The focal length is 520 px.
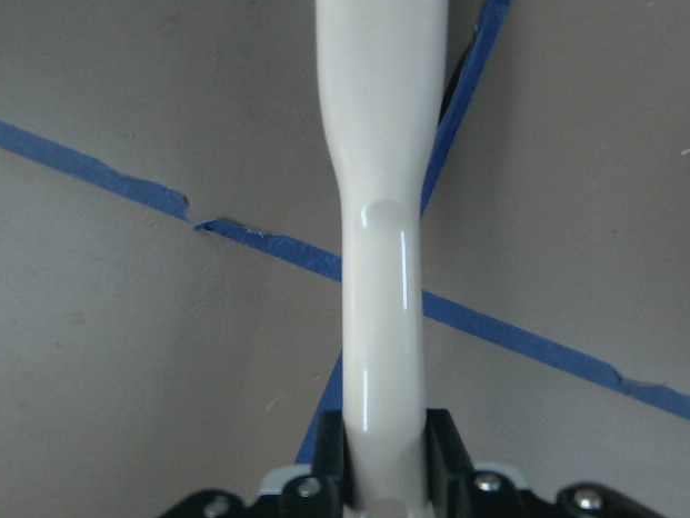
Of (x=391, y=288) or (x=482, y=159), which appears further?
(x=482, y=159)

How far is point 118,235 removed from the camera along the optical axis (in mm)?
206

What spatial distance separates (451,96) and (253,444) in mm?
163

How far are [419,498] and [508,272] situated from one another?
10.1cm

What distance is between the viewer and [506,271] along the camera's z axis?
0.683 ft

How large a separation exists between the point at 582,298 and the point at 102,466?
0.697 ft

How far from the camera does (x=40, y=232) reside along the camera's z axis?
20.6 centimetres

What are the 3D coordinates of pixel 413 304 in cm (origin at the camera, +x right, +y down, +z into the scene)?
(2.0, 1.3, 14.6)

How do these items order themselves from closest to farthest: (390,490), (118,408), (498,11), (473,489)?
(473,489) → (390,490) → (498,11) → (118,408)

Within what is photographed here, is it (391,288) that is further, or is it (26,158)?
(26,158)

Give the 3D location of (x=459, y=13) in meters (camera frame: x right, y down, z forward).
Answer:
(0.043, -0.093, 0.195)

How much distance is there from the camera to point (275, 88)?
0.199 meters

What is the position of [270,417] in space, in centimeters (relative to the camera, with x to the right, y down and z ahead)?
(-3.1, 6.6, 21.6)

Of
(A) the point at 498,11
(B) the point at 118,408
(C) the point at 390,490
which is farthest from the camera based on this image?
(B) the point at 118,408

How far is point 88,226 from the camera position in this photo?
20.6cm

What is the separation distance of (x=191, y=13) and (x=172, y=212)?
7.6 centimetres

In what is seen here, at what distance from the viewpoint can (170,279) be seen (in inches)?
8.21

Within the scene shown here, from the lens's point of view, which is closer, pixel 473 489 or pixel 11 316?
pixel 473 489

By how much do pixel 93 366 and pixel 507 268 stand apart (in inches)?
6.85

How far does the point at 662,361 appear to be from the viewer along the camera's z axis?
21.3 cm

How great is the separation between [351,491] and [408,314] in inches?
2.01

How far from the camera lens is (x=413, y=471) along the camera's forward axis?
142 mm

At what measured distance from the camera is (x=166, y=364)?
0.213 metres
